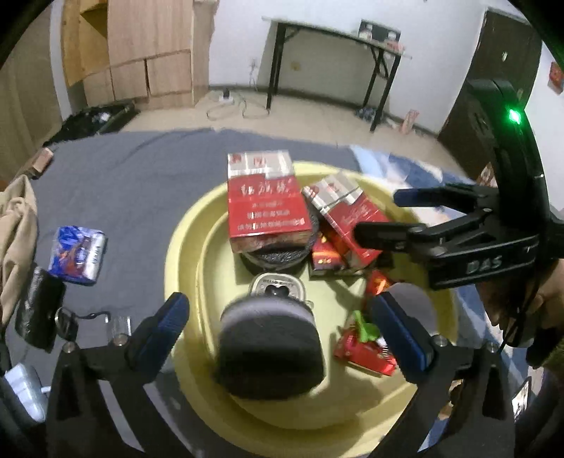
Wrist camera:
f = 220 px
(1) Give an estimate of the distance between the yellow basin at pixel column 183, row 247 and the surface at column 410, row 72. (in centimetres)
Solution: 227.6 cm
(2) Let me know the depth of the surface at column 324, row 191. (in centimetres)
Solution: 18.9 cm
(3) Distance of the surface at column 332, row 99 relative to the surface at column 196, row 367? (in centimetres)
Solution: 208.9 cm
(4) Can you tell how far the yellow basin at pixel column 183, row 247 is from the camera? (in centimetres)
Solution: 16.1 cm
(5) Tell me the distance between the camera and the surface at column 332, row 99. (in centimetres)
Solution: 165.8 cm
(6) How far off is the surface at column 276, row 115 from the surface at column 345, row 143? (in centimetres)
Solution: 51.7 cm
